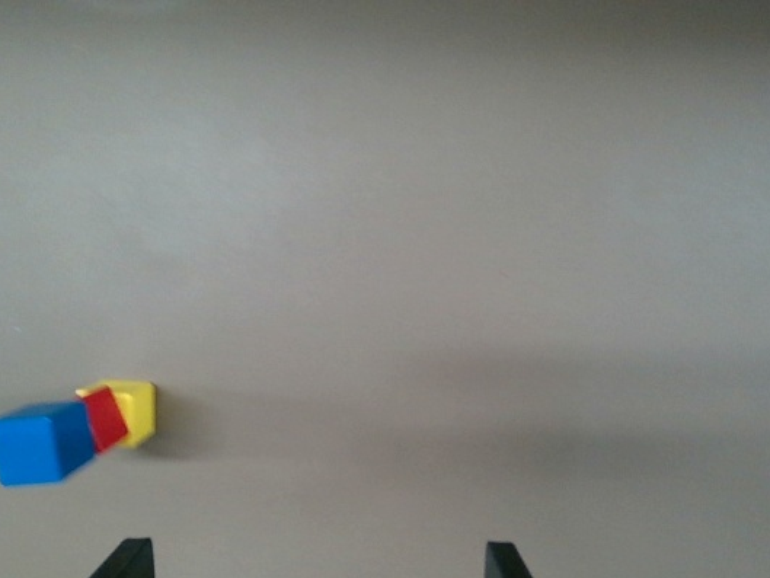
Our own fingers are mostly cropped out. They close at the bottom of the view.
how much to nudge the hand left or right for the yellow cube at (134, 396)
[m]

Roughly 0.191 m left.

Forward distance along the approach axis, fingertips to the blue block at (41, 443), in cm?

Approx. 23.4 cm.

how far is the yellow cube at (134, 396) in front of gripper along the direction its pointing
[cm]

Close to 34.3 cm.

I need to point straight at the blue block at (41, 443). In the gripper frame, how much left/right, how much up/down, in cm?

Go 21.6 cm left and 3.2 cm down.

